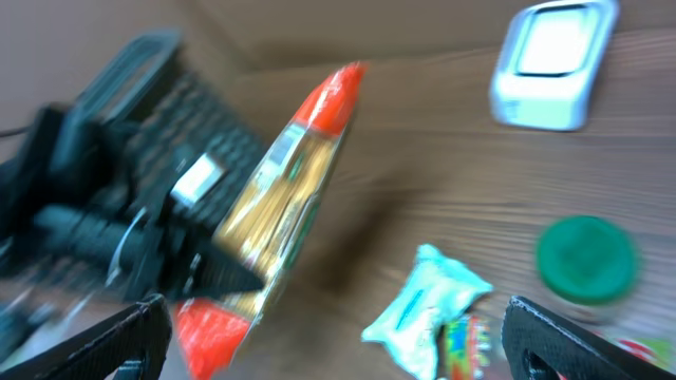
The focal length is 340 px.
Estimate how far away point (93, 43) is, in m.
0.799
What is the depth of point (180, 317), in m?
0.304
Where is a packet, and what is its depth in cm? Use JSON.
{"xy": [445, 286], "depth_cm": 33.8}
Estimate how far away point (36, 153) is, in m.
0.261
